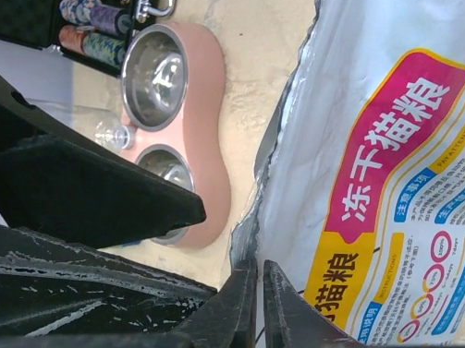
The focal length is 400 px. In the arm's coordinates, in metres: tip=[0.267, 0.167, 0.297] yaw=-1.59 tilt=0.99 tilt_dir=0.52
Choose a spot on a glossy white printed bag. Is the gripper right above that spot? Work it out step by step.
Glossy white printed bag: pixel (387, 198)
Spot straight below the gripper: (258, 291)
Error right in the image ≈ 0.026 m
Error up in the image ≈ 0.036 m
Image right, in the arm's axes = (cos(yaw), sin(yaw)) = (cos(-1.59), sin(-1.59)) = (-0.019, -1.000)
Image up, in the arm's axes = (-sin(yaw), cos(yaw)) = (1.000, -0.019)
Move = error right × image right + error up × image up = 0.026 × (-0.019, -1.000) + 0.036 × (1.000, -0.019) = (0.036, -0.027) m
Goal = tip + move = (0.267, 0.167) + (0.036, -0.027) = (0.303, 0.140) m
Length of the move = √(0.036² + (-0.027)²) = 0.045 m
Lined up (within 0.02 m)? 0.045 ≥ 0.02, so no
